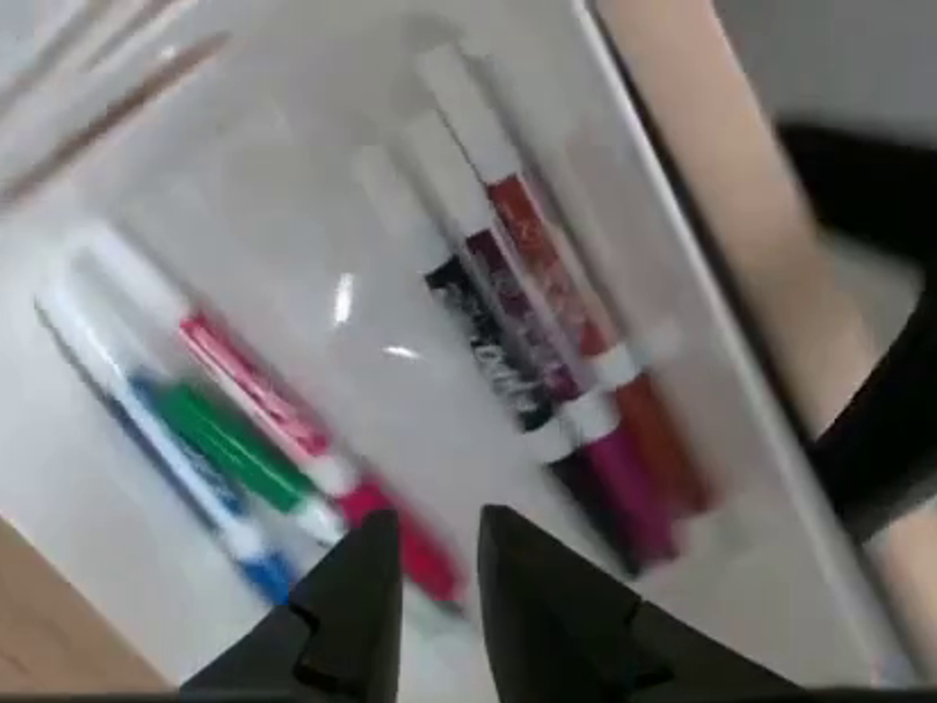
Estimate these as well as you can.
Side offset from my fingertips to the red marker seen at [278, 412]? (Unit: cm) My estimate is 3.6 cm to the left.
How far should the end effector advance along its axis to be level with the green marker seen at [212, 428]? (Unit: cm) Estimated 8.7 cm.
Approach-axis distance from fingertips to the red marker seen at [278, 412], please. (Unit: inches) Still 3.4 in.
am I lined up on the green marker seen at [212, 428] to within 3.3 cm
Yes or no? no
